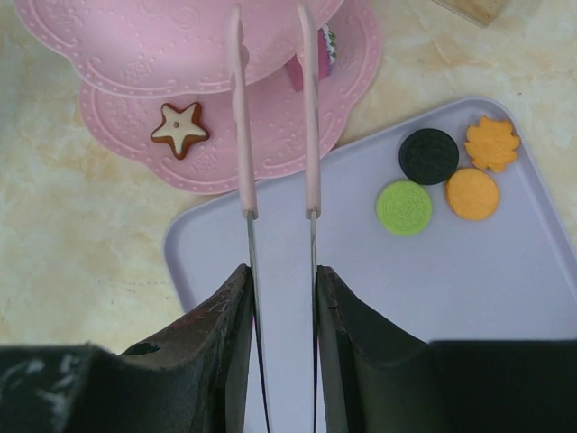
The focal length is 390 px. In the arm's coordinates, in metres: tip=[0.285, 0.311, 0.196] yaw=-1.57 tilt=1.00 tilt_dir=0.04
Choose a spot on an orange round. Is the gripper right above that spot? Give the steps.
Orange round: pixel (471, 194)
Going straight down, the gripper lands at: (303, 272)
Offset right in the image: about 0.136 m
Offset up in the image: about 0.063 m
Image right, in the arm's axes = (cos(yaw), sin(yaw)) = (cos(-1.57), sin(-1.57)) = (0.001, -1.000)
Image up, in the arm's axes = (-sin(yaw), cos(yaw)) = (1.000, 0.001)
Move = offset right * image right + offset up * image up = 0.136 * (0.001, -1.000) + 0.063 * (1.000, 0.001) = (0.063, -0.136) m
Target = tip + move = (0.285, 0.311) + (0.063, -0.136) = (0.348, 0.175) m
Length of the move = sqrt(0.063^2 + (-0.136)^2) = 0.150 m
Lined up (within 0.02 m)? 0.150 >= 0.02, so no
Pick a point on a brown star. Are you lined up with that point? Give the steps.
Brown star: pixel (178, 127)
Going straight down, the gripper lands at: (303, 272)
Offset right in the image: about -0.103 m
Offset up in the image: about 0.119 m
Image right, in the arm's axes = (cos(yaw), sin(yaw)) = (cos(-1.57), sin(-1.57)) = (0.001, -1.000)
Image up, in the arm's axes = (-sin(yaw), cos(yaw)) = (1.000, 0.001)
Move = offset right * image right + offset up * image up = -0.103 * (0.001, -1.000) + 0.119 * (1.000, 0.001) = (0.119, 0.103) m
Target = tip + move = (0.285, 0.311) + (0.119, 0.103) = (0.404, 0.414) m
Length of the move = sqrt(0.119^2 + 0.103^2) = 0.157 m
Lined up (within 0.02 m)? 0.157 >= 0.02, so no
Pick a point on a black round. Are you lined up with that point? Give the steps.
Black round: pixel (428, 156)
Going straight down, the gripper lands at: (303, 272)
Offset right in the image: about 0.101 m
Offset up in the image: about 0.093 m
Image right, in the arm's axes = (cos(yaw), sin(yaw)) = (cos(-1.57), sin(-1.57)) = (0.001, -1.000)
Image up, in the arm's axes = (-sin(yaw), cos(yaw)) = (1.000, 0.001)
Move = offset right * image right + offset up * image up = 0.101 * (0.001, -1.000) + 0.093 * (1.000, 0.001) = (0.093, -0.101) m
Target = tip + move = (0.285, 0.311) + (0.093, -0.101) = (0.378, 0.210) m
Length of the move = sqrt(0.093^2 + (-0.101)^2) = 0.137 m
Lined up (within 0.02 m)? 0.137 >= 0.02, so no
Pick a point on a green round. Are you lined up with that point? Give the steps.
Green round: pixel (404, 207)
Going straight down, the gripper lands at: (303, 272)
Offset right in the image: about 0.081 m
Offset up in the image: about 0.052 m
Image right, in the arm's axes = (cos(yaw), sin(yaw)) = (cos(-1.57), sin(-1.57)) = (0.001, -1.000)
Image up, in the arm's axes = (-sin(yaw), cos(yaw)) = (1.000, 0.001)
Move = offset right * image right + offset up * image up = 0.081 * (0.001, -1.000) + 0.052 * (1.000, 0.001) = (0.052, -0.081) m
Target = tip + move = (0.285, 0.311) + (0.052, -0.081) = (0.337, 0.230) m
Length of the move = sqrt(0.052^2 + (-0.081)^2) = 0.096 m
Lined up (within 0.02 m)? 0.096 >= 0.02, so no
